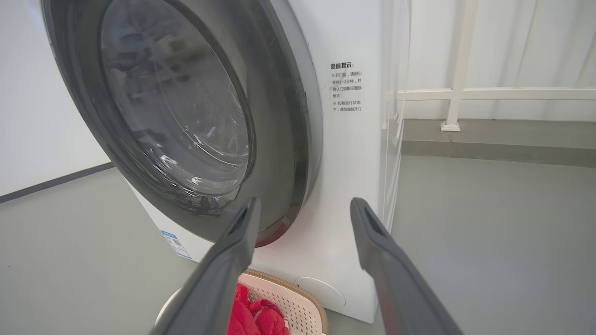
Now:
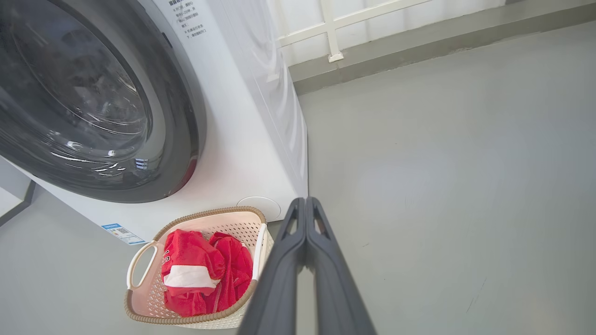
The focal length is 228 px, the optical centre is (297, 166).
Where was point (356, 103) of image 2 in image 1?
[462, 189]
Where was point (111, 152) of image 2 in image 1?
[195, 179]
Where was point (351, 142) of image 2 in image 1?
[449, 242]
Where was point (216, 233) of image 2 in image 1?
[263, 300]
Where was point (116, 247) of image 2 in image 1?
[165, 247]
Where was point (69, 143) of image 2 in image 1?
[163, 157]
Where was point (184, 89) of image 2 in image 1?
[307, 169]
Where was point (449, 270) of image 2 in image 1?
out of view
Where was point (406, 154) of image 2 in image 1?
[527, 295]
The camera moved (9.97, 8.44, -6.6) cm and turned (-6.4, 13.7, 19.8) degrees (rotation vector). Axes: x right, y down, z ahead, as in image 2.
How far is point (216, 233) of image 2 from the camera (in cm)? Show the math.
Same point in image 1: (263, 300)
Lens distortion: small
Corrected for the turn = (263, 300) rotated by (6.4, -13.7, -19.8) degrees = (253, 285)
Shift in y = 285 − 233 = 52 px
Pixels from centre = 285 − 166 = 119 px
Depth = (focal length × move down − pixels from centre × move ahead) / shift = (228 × 8.44 − 119 × (-6.6)) / 52 = (1924.32 − (-785.4)) / 52 = 2709.72 / 52 = 52.1 cm
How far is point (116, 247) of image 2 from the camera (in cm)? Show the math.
Same point in image 1: (165, 247)
Lens distortion: too large to triangulate
Estimated depth ≈ 72.1 cm
